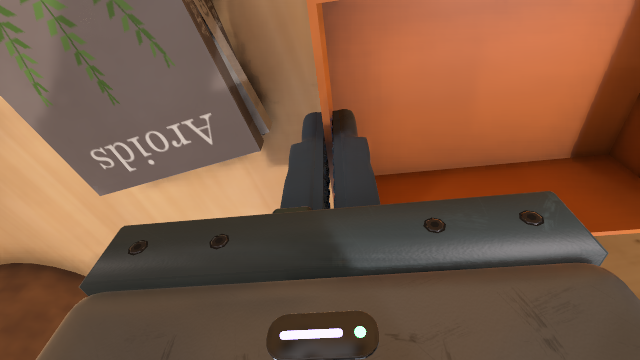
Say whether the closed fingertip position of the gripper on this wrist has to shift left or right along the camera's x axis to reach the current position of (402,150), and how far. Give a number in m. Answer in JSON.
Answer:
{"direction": "right", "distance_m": 0.051}

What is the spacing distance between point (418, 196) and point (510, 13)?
11.2cm

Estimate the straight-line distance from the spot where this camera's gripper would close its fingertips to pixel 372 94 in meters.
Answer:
0.047

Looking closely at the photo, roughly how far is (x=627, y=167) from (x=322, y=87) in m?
0.214

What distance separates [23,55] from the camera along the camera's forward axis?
19.4 centimetres

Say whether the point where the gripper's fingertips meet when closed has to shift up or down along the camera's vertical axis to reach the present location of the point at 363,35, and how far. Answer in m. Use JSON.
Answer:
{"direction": "up", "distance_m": 0.052}

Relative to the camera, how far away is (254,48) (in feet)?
0.761

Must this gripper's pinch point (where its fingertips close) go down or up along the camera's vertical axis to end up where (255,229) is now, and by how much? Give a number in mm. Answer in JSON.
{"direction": "down", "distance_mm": 39}

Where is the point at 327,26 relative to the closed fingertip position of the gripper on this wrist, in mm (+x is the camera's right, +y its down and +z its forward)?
(-1, -56, 6)

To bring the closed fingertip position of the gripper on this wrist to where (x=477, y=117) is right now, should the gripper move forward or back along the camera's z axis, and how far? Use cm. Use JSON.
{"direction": "forward", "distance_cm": 3.7}

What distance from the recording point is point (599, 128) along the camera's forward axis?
0.202 m

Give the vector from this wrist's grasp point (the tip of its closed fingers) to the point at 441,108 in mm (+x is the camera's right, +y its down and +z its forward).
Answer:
(71, -18, 34)

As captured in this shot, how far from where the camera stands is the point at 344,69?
7.15 inches

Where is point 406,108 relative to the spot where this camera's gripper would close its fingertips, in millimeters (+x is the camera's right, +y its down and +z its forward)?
(49, -18, 34)

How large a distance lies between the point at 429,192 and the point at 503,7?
4.31 inches

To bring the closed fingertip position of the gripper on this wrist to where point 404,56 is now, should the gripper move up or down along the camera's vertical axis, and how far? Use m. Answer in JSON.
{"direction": "up", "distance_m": 0.043}

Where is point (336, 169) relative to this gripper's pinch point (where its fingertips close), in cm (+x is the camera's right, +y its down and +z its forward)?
(0.1, 2.3, -4.7)

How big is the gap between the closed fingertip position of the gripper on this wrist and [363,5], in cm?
6.6

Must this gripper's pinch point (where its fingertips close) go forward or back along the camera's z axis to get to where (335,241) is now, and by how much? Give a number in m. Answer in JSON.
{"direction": "back", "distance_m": 0.091}

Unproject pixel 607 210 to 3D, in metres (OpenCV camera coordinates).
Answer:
(0.162, 0.017, 0.176)
